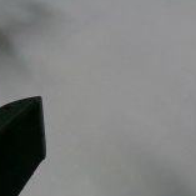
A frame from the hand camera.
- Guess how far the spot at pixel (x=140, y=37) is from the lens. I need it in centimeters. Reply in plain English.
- From the viewpoint of this photo, the spot at pixel (x=140, y=37) is 27.5 centimeters away.
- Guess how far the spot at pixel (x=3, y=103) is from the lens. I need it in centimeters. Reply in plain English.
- From the viewpoint of this photo, the spot at pixel (x=3, y=103) is 29.9 centimeters away.
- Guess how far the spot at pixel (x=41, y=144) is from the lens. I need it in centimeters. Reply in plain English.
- From the viewpoint of this photo, the spot at pixel (x=41, y=144) is 9.7 centimeters away.
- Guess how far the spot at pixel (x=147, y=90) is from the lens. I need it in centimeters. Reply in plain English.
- From the viewpoint of this photo, the spot at pixel (x=147, y=90) is 22.8 centimeters away.
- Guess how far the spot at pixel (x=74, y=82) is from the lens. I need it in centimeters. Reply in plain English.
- From the viewpoint of this photo, the spot at pixel (x=74, y=82) is 27.3 centimeters away.
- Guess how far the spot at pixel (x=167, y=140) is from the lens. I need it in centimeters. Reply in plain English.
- From the viewpoint of this photo, the spot at pixel (x=167, y=140) is 19.2 centimeters away.
